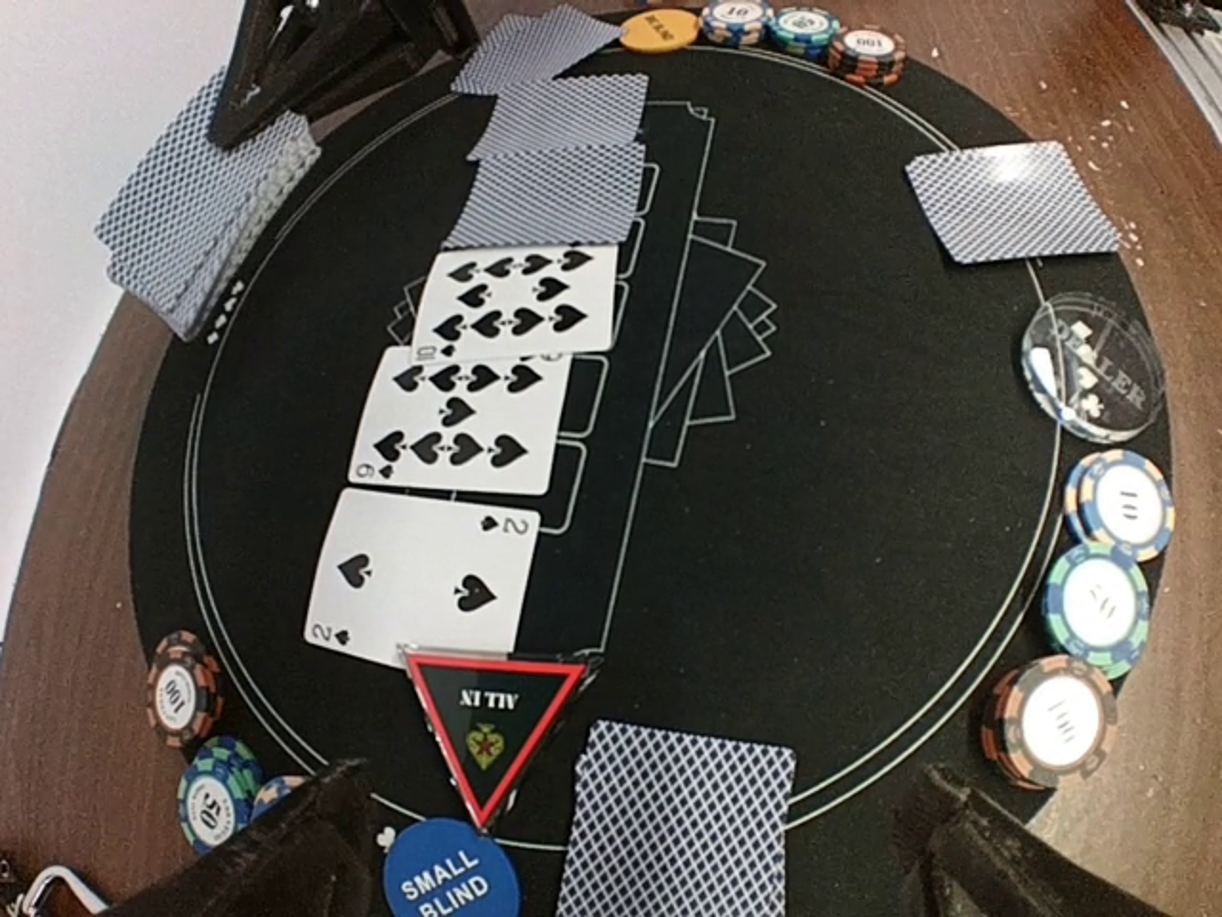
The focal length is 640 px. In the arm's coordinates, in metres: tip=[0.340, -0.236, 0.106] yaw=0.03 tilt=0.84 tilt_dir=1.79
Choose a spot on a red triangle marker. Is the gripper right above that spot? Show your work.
Red triangle marker: pixel (493, 707)
Spot straight below the gripper: (698, 776)
Error right in the picture: about -0.060 m
Error up in the picture: about 0.020 m
Picture right, in the arm's axes = (cos(yaw), sin(yaw)) = (cos(0.03), sin(0.03)) = (1.000, 0.030)
Picture up, in the arm's axes = (-sin(yaw), cos(yaw)) = (-0.030, 1.000)
Move = error right * picture right + error up * picture up = -0.060 * (1.000, 0.030) + 0.020 * (-0.030, 1.000) = (-0.061, 0.018) m
Target = tip + move = (0.340, -0.236) + (-0.061, 0.018) = (0.279, -0.218) m
Distance to move = sqrt((-0.061)^2 + 0.018^2) = 0.064 m
Lined up (within 0.02 m)? 0.064 >= 0.02, so no
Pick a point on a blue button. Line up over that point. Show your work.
Blue button: pixel (447, 870)
Spot straight below the gripper: (698, 776)
Error right in the picture: about -0.079 m
Error up in the picture: about -0.035 m
Picture right, in the arm's axes = (cos(yaw), sin(yaw)) = (cos(0.03), sin(0.03)) = (1.000, 0.030)
Picture up, in the arm's axes = (-sin(yaw), cos(yaw)) = (-0.030, 1.000)
Move = error right * picture right + error up * picture up = -0.079 * (1.000, 0.030) + (-0.035) * (-0.030, 1.000) = (-0.078, -0.037) m
Target = tip + move = (0.340, -0.236) + (-0.078, -0.037) = (0.262, -0.273) m
Distance to move = sqrt((-0.078)^2 + (-0.037)^2) = 0.086 m
Lined up to begin with (within 0.02 m)? 0.086 >= 0.02, so no
